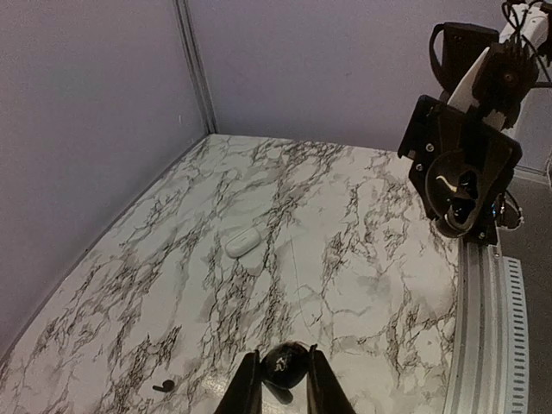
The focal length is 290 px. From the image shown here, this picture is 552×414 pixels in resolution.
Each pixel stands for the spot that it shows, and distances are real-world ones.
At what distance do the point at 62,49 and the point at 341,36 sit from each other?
2.032 feet

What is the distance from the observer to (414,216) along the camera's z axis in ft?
1.66

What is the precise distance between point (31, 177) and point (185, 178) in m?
0.37

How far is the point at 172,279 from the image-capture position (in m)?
0.47

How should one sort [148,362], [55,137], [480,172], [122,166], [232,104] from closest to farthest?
[480,172] < [148,362] < [55,137] < [122,166] < [232,104]

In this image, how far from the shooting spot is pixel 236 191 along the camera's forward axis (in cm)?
63.0

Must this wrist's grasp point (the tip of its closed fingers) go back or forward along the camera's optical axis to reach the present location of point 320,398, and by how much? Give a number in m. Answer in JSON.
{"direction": "back", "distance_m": 0.030}

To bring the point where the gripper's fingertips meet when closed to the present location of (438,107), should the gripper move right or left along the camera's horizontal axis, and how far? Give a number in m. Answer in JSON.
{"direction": "right", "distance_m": 0.124}

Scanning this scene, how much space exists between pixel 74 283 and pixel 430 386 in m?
0.65

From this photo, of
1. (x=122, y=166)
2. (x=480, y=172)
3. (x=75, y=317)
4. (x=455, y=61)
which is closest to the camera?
(x=480, y=172)

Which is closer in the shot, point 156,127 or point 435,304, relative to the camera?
point 435,304

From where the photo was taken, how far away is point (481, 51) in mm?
195

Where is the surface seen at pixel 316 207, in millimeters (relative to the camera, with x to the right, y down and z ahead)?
(69, -11, 558)

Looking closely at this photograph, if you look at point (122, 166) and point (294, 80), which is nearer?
point (122, 166)

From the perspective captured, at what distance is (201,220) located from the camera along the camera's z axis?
22.59 inches

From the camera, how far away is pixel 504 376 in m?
0.27

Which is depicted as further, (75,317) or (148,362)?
(75,317)

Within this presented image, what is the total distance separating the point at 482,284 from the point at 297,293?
299 millimetres

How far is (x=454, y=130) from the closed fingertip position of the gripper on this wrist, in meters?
0.19

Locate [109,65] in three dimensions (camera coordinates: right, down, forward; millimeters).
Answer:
(-395, -339, 533)

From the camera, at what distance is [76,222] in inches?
21.40

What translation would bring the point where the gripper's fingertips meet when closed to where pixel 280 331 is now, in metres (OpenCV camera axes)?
(-0.002, 0.110, 0.287)

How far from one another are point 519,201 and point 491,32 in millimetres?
477

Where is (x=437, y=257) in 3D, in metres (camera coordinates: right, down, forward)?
(0.257, 0.073, 0.429)

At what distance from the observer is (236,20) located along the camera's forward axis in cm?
64.9

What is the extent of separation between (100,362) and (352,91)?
77.7 cm

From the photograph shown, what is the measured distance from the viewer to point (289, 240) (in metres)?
0.51
